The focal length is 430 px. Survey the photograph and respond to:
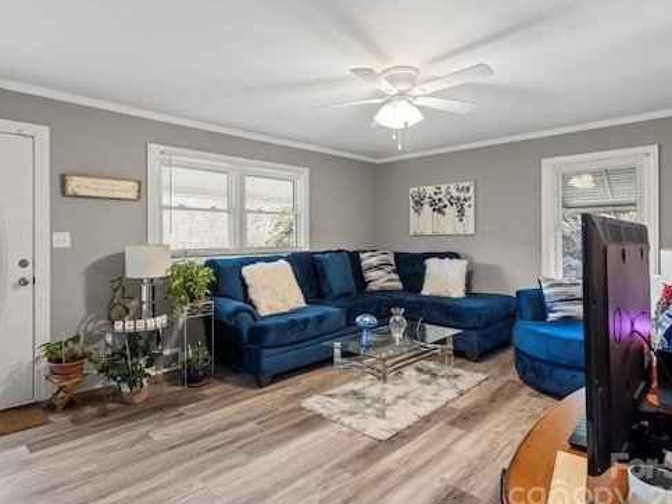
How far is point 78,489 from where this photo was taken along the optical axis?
2093 millimetres

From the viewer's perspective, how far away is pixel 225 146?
4.40 m

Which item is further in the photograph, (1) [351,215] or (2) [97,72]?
(1) [351,215]

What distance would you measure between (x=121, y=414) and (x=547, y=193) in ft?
14.9

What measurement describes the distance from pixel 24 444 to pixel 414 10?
3321 millimetres

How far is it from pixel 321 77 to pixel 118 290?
2412 mm

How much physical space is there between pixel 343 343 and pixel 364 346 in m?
0.22

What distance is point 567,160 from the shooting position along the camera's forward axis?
4.57 metres

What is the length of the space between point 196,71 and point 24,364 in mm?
2525

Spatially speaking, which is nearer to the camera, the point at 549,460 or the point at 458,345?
the point at 549,460

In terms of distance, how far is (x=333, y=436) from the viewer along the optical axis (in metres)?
2.70

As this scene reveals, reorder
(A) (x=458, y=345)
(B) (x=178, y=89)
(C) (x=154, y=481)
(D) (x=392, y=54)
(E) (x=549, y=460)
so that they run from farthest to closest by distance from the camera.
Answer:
(A) (x=458, y=345) → (B) (x=178, y=89) → (D) (x=392, y=54) → (C) (x=154, y=481) → (E) (x=549, y=460)

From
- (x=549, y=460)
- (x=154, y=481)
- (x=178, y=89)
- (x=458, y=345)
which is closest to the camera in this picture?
(x=549, y=460)

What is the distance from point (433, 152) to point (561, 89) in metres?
2.28

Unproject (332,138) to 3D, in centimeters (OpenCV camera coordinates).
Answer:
(-5, -131, 487)

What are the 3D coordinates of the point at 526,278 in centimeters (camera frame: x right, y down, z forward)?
(211, 29, 492)

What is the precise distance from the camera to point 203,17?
214 centimetres

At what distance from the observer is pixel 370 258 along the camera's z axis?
5.48 m

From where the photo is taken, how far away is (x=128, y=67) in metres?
2.75

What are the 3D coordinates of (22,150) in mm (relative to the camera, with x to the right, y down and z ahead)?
(-2360, -763, 3046)

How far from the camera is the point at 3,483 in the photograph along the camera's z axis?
6.97 feet

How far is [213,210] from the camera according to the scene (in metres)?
4.38

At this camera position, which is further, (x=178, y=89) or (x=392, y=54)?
(x=178, y=89)
